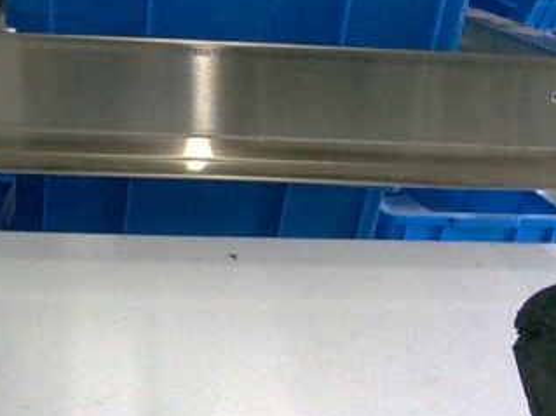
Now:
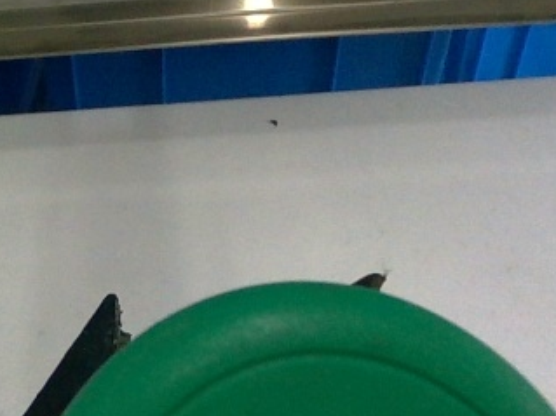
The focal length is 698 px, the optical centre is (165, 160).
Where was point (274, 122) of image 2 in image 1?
[233, 256]
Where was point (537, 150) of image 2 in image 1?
[448, 295]
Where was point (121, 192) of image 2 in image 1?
[100, 298]
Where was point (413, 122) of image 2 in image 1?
[348, 266]
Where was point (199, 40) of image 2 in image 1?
[181, 174]
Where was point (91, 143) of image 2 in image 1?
[75, 258]
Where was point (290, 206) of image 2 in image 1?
[245, 321]
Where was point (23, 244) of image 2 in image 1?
[11, 333]
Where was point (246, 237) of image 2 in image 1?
[207, 342]
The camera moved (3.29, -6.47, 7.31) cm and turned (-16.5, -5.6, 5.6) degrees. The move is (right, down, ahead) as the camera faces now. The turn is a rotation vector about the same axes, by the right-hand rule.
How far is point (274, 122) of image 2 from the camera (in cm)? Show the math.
Match in image 1: (233, 256)
Lens distortion: small
With the camera's turn undone = (233, 256) rotated by (16.5, 5.6, -5.6) degrees = (303, 43)
Parallax in y = 43 - 122 = -79 px
Pixels from centre = 43 - 160 = -117 px
Depth = (focal length * move down - pixels from centre * move ahead) / parallax = (698 * (-6.47) - (-117) * 7.31) / (-79) = (-4516.06 - (-855.27)) / (-79) = -3660.79 / (-79) = 46.3 cm
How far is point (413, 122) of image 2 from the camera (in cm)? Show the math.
Match in image 1: (348, 266)
Lens distortion: small
With the camera's turn undone = (348, 266) rotated by (16.5, 5.6, -5.6) degrees = (424, 41)
Parallax in y = 41 - 122 = -81 px
Pixels from centre = 41 - 160 = -119 px
Depth = (focal length * move down - pixels from centre * move ahead) / parallax = (698 * (-6.47) - (-119) * 7.31) / (-81) = (-4516.06 - (-869.89)) / (-81) = -3646.17 / (-81) = 45.0 cm
